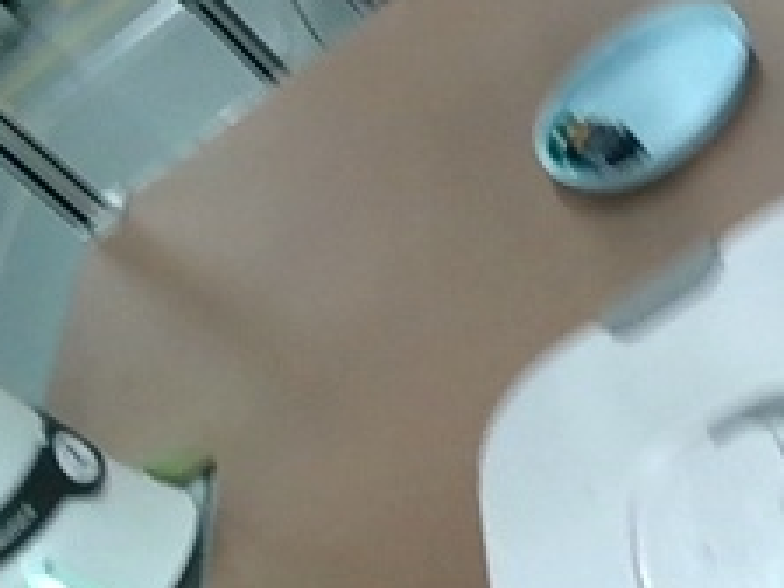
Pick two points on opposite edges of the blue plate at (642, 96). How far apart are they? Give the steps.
Physical size ≈ 18.3 cm
Edge pixels: (559, 184), (734, 8)
Size in pixels = √((734 - 559)² + (184 - 8)²) = 248 px
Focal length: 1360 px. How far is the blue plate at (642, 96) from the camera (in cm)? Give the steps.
Distance = focal length × physical size / size in pixels = 1360 × 18.3 / 248 = 100.4 cm
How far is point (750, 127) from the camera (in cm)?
94.0
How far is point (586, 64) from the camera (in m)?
1.06
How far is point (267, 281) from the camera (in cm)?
121.6
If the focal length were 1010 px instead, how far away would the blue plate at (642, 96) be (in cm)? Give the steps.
Distance = focal length × physical size / size in pixels = 1010 × 18.3 / 248 = 74.5 cm
